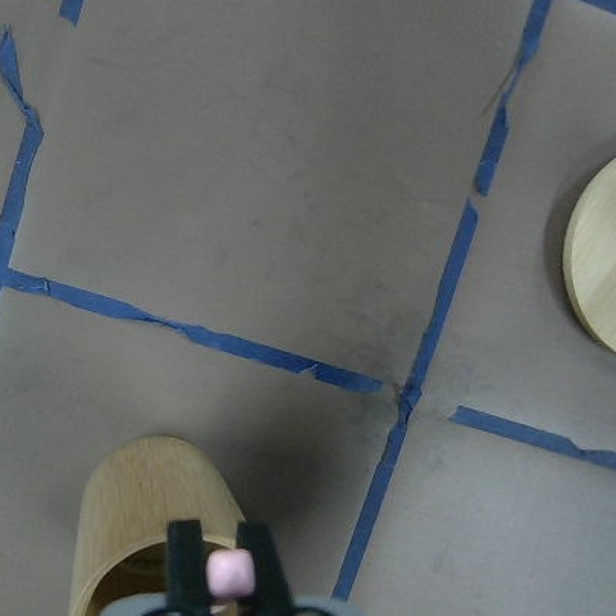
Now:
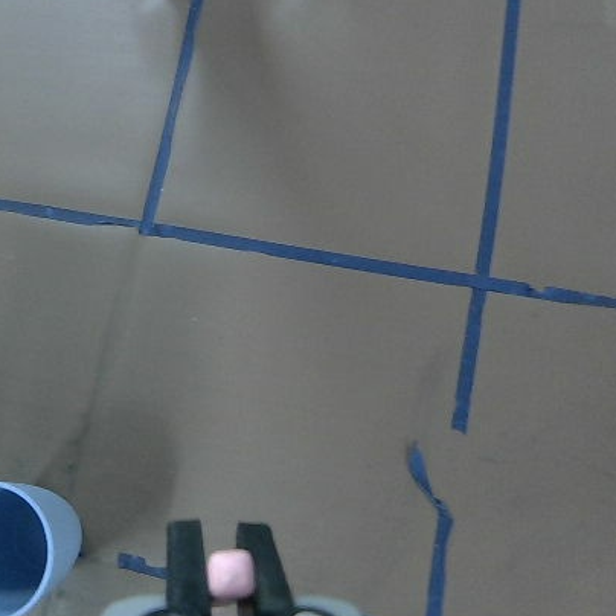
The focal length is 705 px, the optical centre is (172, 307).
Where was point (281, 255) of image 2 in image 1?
out of view
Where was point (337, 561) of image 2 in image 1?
out of view
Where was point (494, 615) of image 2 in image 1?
[76, 250]
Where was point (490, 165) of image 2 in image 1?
out of view
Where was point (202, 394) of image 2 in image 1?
out of view
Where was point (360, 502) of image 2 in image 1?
out of view
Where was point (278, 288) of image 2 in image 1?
out of view
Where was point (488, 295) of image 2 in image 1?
out of view
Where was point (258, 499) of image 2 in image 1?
out of view
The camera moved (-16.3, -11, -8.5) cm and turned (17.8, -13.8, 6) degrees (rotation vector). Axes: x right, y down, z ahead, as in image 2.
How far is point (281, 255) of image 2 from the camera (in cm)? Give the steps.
Same point in image 1: out of view, so can't triangulate
Depth by eye ≈ 51.4 cm
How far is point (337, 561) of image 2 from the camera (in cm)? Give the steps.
Same point in image 1: out of view, so can't triangulate
Depth by eye ≈ 46.7 cm
